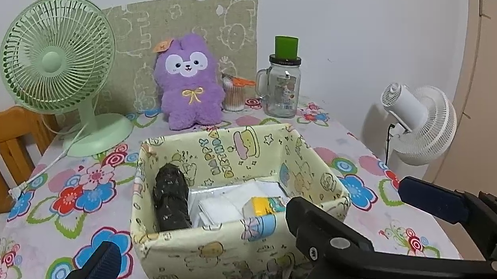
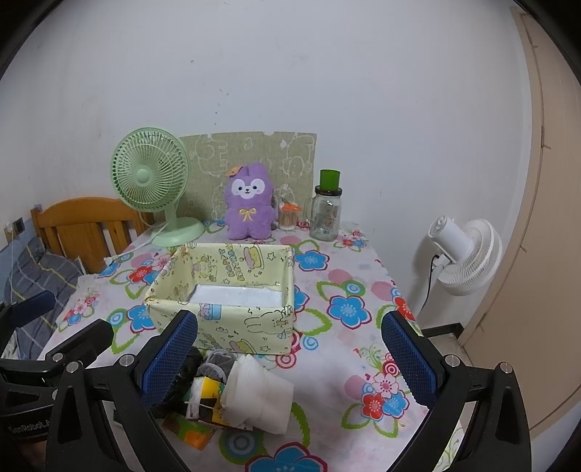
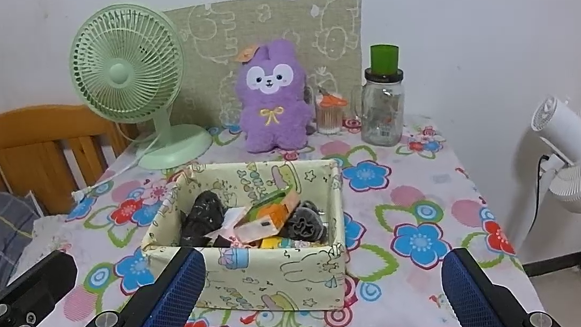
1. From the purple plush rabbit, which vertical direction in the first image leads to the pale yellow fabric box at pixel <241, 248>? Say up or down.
down
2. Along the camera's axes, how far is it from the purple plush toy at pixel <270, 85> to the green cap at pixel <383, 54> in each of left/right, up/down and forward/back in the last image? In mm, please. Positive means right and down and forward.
(205, -45, -54)
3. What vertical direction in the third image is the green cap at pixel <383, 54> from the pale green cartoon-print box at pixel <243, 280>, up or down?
up
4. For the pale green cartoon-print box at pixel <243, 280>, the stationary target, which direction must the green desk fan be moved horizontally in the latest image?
right
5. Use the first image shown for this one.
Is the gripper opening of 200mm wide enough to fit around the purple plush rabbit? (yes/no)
Yes.
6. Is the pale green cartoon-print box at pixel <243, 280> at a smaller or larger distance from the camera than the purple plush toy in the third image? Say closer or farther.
closer
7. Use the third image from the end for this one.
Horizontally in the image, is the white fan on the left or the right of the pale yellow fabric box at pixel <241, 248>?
right
